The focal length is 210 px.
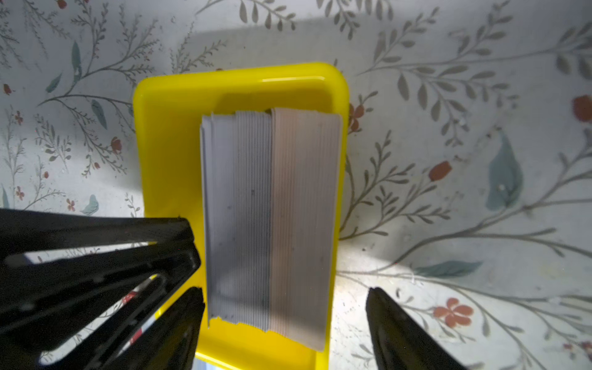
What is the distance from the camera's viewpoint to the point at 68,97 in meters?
0.17

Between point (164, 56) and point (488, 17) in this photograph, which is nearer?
point (488, 17)

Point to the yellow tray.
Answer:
(166, 96)

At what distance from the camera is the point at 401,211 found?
0.10 meters

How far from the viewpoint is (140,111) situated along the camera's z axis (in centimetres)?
8.4

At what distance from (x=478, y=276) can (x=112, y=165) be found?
0.25 meters

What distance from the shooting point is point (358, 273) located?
11.7 cm

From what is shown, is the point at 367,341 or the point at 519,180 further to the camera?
the point at 367,341

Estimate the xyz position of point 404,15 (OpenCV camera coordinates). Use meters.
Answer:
(0.052, -0.068, 0.091)

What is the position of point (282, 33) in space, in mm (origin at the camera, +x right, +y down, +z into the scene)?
(-2, -72, 109)

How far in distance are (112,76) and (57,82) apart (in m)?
0.07

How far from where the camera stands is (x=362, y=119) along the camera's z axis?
103 millimetres

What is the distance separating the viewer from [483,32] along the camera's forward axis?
8.4cm

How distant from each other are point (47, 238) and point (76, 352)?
3.9cm

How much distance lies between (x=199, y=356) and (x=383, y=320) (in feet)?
0.31

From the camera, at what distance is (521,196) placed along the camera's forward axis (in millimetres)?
89

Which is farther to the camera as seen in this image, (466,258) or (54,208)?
(54,208)

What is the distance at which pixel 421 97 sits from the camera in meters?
0.09
